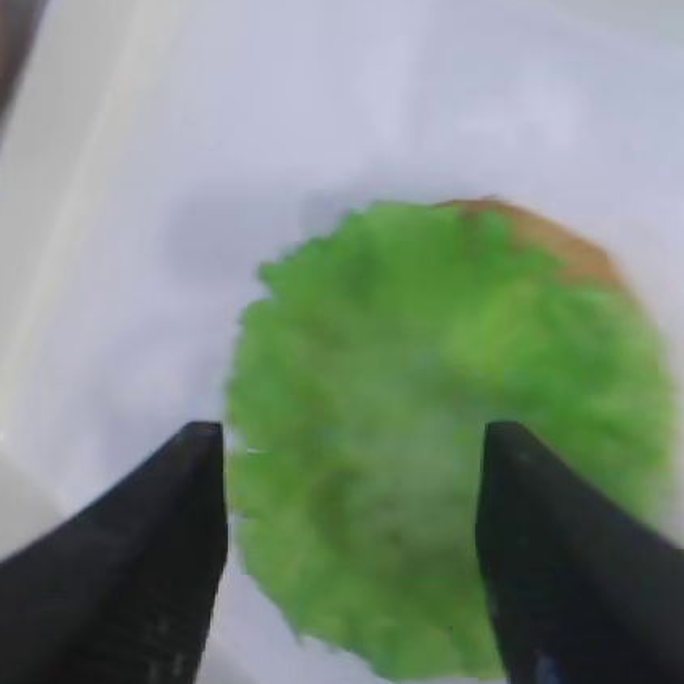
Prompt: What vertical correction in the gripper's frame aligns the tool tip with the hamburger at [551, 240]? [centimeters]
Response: It's 2.1cm up in the gripper's frame.

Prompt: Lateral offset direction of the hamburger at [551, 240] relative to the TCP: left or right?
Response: Right, that's it.

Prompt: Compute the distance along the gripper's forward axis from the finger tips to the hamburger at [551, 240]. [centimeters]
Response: I'd say 6.2cm.

